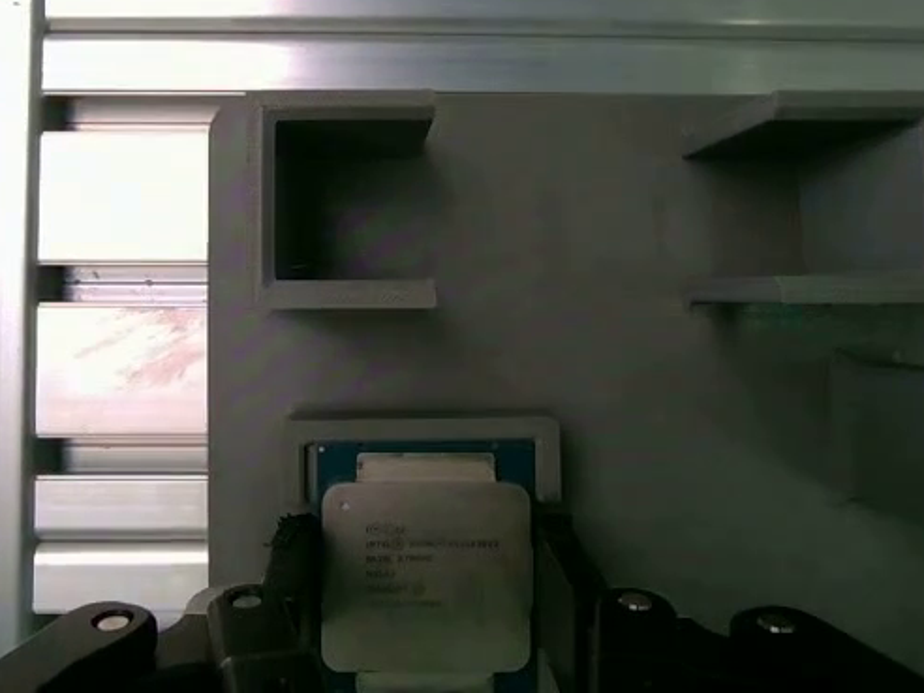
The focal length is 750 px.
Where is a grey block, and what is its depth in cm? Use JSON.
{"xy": [834, 184], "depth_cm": 15.6}
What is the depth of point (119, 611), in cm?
10.9
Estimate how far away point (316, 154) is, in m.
0.162
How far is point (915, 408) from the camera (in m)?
0.146
